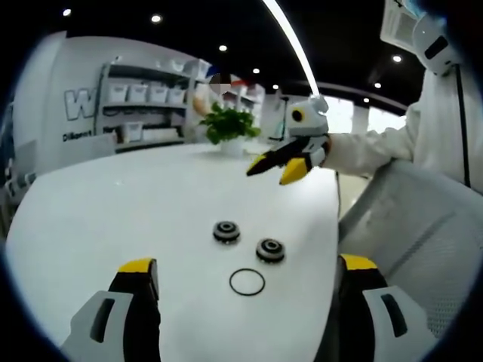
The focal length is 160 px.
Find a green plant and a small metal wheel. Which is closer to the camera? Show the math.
Green plant: at (229, 124), depth ≈ 82.3 cm
Small metal wheel: at (225, 230), depth ≈ 23.7 cm
Depths: 23.7 < 82.3
Closer: small metal wheel
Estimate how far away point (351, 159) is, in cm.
28.4
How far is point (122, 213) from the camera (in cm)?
25.6
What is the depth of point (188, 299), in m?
0.134
